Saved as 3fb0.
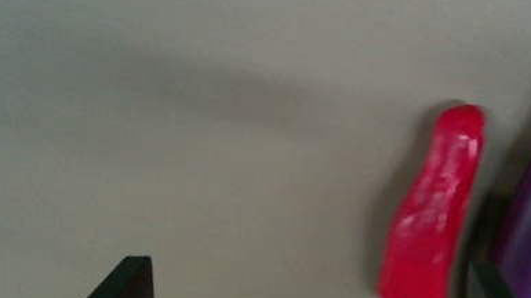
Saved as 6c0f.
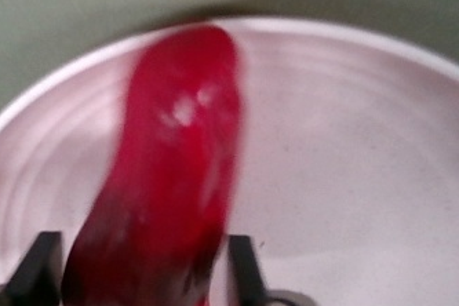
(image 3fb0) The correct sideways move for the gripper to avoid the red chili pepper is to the left.
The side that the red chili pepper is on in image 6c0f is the left.
